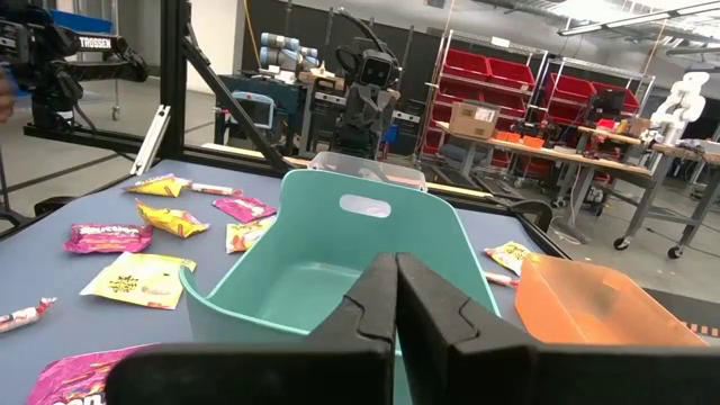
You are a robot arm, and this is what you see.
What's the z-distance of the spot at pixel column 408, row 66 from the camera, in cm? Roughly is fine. 424 cm
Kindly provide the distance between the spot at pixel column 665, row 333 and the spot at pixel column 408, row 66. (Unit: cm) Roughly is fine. 425 cm
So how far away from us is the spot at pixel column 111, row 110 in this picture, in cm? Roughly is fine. 383 cm
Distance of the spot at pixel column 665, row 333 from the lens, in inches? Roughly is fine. 14 in
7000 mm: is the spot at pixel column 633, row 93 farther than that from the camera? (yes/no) no
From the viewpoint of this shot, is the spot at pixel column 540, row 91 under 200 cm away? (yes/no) no
